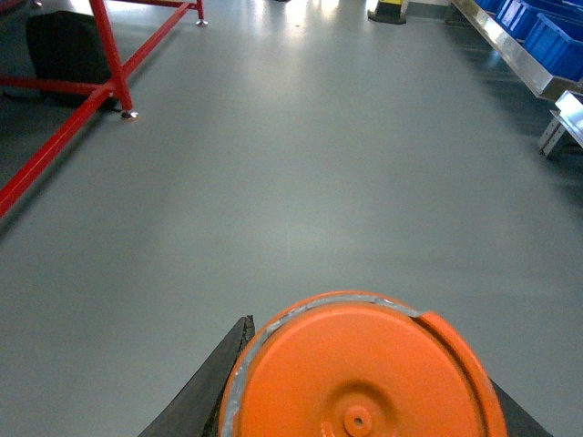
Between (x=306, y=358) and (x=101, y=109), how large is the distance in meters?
2.21

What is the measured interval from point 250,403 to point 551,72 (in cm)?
229.5

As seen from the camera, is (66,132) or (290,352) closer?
(290,352)

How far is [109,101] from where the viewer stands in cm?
192.0

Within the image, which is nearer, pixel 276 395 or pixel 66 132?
pixel 276 395

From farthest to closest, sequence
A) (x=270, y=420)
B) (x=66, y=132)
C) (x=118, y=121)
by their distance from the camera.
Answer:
1. (x=118, y=121)
2. (x=66, y=132)
3. (x=270, y=420)

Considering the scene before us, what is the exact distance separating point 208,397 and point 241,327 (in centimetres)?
2.1

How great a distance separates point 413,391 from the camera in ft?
0.20

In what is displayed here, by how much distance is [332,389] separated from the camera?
0.203 ft

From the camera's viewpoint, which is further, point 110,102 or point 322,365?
point 110,102

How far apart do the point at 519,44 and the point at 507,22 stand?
227 millimetres

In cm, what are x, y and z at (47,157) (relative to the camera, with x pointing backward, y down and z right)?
(-139.3, -26.7, -96.0)

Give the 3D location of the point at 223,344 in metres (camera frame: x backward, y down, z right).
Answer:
(-0.085, 0.028, -0.017)

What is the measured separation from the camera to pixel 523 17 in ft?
6.74

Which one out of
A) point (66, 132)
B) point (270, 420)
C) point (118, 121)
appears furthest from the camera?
point (118, 121)

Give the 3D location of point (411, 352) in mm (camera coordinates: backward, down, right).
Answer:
(-65, 23, 20)

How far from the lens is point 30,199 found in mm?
1423

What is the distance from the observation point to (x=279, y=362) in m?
0.07

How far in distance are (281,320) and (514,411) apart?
1.81 inches

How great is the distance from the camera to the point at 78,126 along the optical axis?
1568mm

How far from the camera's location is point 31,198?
4.670 ft

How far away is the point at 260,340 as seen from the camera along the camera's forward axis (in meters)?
0.07
